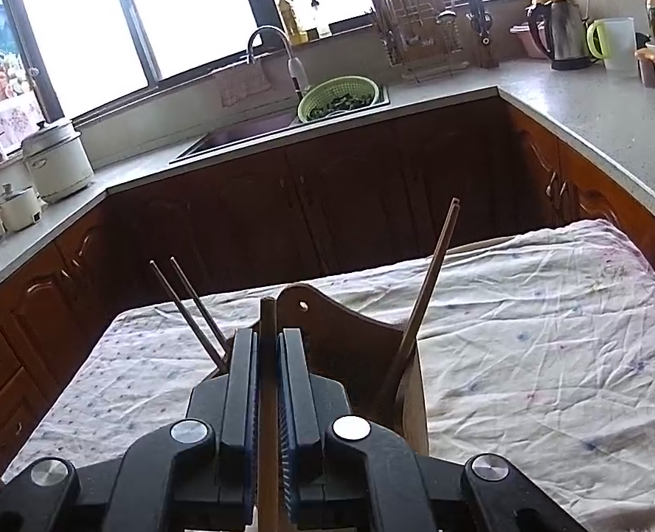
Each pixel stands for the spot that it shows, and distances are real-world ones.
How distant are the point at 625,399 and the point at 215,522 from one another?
0.394 meters

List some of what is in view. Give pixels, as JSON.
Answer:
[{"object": "brown wooden chopstick", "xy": [268, 493]}]

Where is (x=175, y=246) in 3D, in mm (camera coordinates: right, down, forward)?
(-558, -69, 1616)

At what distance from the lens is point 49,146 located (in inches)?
59.30

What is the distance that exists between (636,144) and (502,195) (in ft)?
2.494

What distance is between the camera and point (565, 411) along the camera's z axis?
34.5cm

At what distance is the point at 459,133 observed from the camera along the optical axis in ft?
4.278

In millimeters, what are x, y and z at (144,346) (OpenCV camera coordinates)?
(-260, 121, 614)

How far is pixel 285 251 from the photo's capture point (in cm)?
158.6

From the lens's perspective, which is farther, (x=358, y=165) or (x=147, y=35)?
(x=147, y=35)

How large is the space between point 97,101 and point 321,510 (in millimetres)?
2555

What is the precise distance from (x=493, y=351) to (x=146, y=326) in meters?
0.499

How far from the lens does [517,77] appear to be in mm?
1263

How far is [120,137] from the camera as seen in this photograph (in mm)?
2030

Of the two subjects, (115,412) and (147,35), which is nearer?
(115,412)

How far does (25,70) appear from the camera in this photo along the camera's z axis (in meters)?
1.906

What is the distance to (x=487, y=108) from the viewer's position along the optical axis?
1250mm

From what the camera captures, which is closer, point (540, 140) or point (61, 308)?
point (540, 140)
